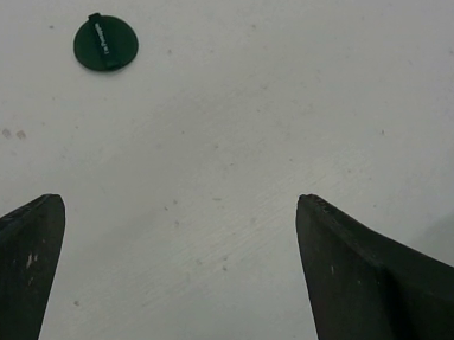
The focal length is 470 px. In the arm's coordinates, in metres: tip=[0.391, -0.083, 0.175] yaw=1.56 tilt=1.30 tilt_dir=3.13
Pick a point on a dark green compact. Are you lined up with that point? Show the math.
Dark green compact: at (104, 40)
Spot straight below the gripper: (184, 284)
Gap right in the image ≈ -0.064 m
Gap up in the image ≈ 0.186 m
Image right, in the arm's axes = (cos(yaw), sin(yaw)) = (cos(1.56), sin(1.56)) = (0.011, 1.000)
Image up, in the arm's axes = (-sin(yaw), cos(yaw)) = (-1.000, 0.011)
Move = gap right * image right + gap up * image up = -0.064 * (0.011, 1.000) + 0.186 * (-1.000, 0.011) = (-0.187, -0.062) m
New position = tip + move = (0.391, -0.083) + (-0.187, -0.062) = (0.204, -0.145) m
Distance to move = sqrt((-0.187)^2 + (-0.062)^2) = 0.197 m
Lined up (within 0.02 m)? 0.197 >= 0.02, so no
